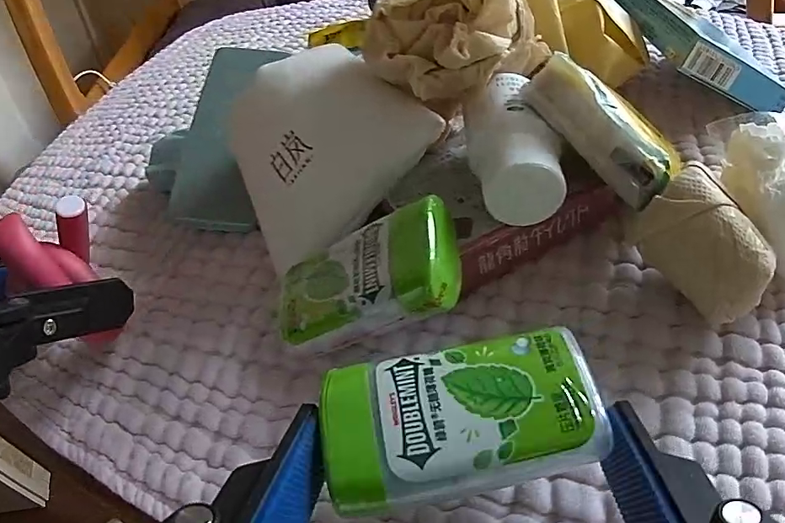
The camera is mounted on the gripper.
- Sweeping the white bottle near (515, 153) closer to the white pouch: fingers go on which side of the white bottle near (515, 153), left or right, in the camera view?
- Right
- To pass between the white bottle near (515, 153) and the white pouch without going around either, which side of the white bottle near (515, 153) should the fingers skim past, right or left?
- Left
